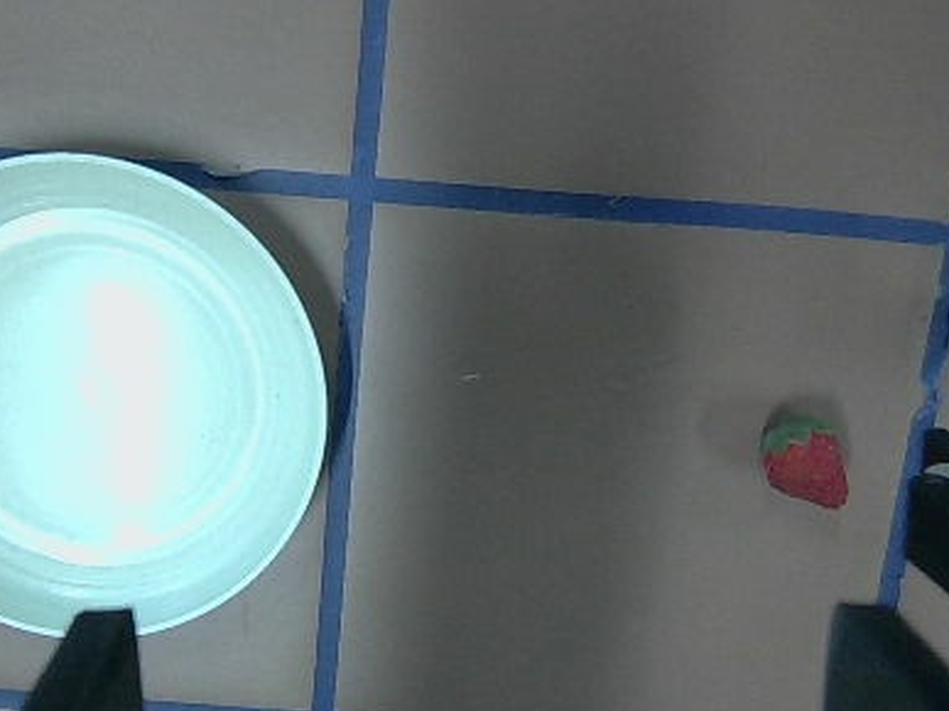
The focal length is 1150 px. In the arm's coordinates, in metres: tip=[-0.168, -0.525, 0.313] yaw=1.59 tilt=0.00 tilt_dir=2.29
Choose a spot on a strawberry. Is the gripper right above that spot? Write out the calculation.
Strawberry: at (800, 447)
Where the gripper would land: (441, 303)
Error right in the image ≈ 0.139 m
Error up in the image ≈ -0.055 m
Image right, in the arm's axes = (cos(yaw), sin(yaw)) = (cos(1.59), sin(1.59)) = (-0.019, 1.000)
Image up, in the arm's axes = (-sin(yaw), cos(yaw)) = (-1.000, -0.019)
Move = error right · image right + error up · image up = 0.139 · (-0.019, 1.000) + (-0.055) · (-1.000, -0.019) = (0.052, 0.140) m
New position = tip + move = (-0.168, -0.525) + (0.052, 0.140) = (-0.116, -0.385) m
Length of the move = √(0.052² + 0.140²) = 0.149 m
Lined up (within 0.02 m)? 0.149 ≥ 0.02, so no
